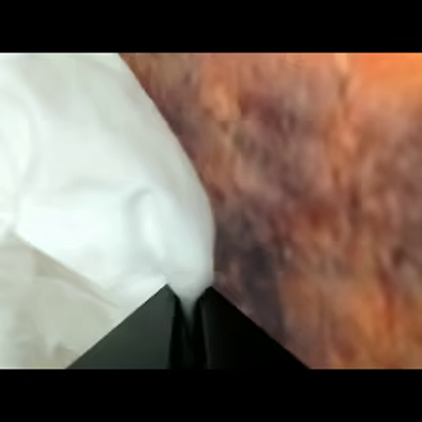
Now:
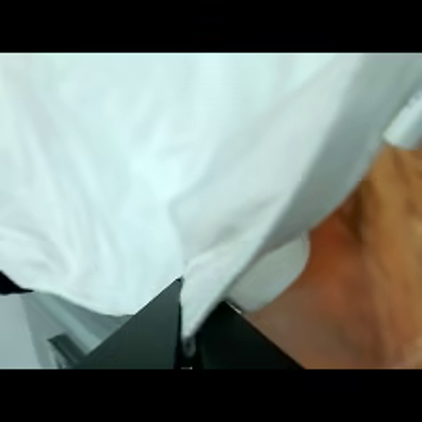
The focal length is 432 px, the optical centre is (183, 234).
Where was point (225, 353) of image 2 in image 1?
on the gripper
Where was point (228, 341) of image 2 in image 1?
on the gripper
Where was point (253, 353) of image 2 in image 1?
on the gripper
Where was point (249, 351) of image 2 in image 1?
on the gripper
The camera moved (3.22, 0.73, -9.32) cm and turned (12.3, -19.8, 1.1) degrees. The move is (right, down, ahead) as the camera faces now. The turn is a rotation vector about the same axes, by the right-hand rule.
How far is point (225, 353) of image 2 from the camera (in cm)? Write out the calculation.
Same point in image 1: it moves with the camera, so can't triangulate
Estimated depth ~ 10.7 cm
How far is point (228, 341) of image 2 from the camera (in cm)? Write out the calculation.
Same point in image 1: it moves with the camera, so can't triangulate
Estimated depth ~ 11.3 cm
